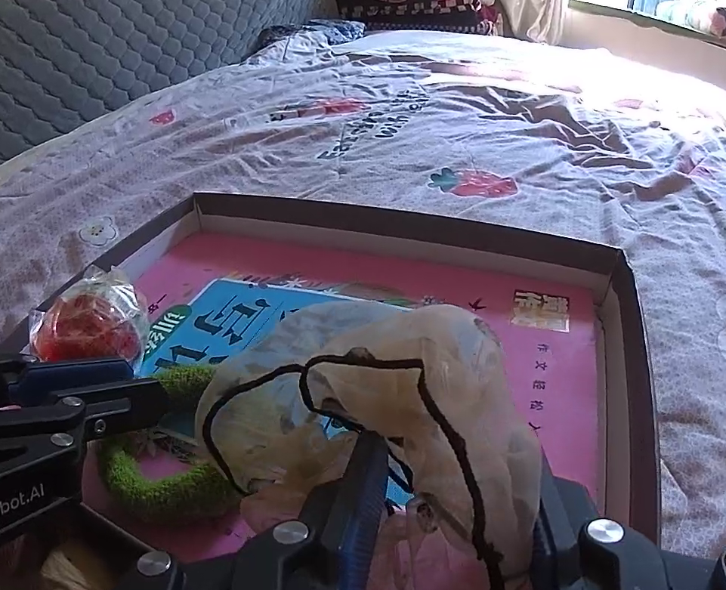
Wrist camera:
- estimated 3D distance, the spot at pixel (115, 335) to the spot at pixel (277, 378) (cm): 10.3
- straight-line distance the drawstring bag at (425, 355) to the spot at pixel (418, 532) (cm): 4.0
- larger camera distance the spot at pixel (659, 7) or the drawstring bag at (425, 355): spot at pixel (659, 7)
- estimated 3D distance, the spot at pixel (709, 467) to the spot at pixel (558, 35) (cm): 260.6
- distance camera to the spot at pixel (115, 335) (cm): 18.7
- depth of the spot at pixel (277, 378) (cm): 13.2
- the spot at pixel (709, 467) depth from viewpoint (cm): 14.5
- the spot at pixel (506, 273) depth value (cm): 26.4
